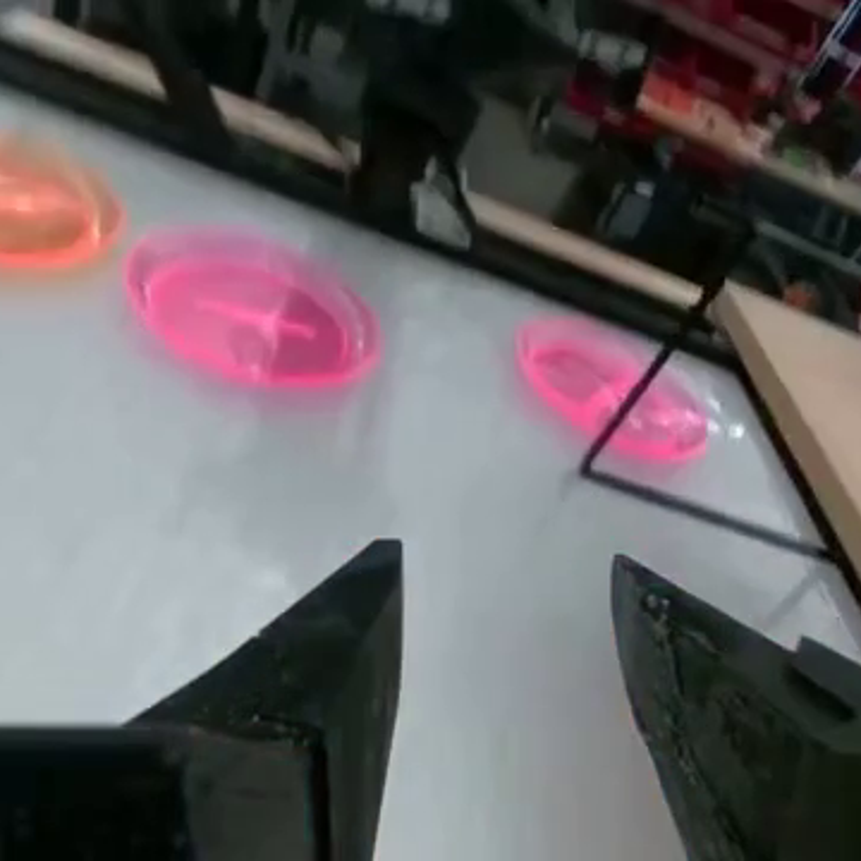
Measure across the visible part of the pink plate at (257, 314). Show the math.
Real size ≈ 15.6 cm
Edges: (126, 264), (375, 357)
Size in pixels = √((375 - 126)² + (357 - 264)²) = 266 px
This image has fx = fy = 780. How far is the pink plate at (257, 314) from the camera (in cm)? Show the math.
Depth = focal length × real size / size in pixels = 780 × 15.6 / 266 = 45.7 cm
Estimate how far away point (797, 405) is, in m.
0.31
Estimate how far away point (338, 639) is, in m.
0.07
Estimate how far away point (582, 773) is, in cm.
31.8
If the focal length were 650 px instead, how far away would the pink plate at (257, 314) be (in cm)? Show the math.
Depth = focal length × real size / size in pixels = 650 × 15.6 / 266 = 38.1 cm
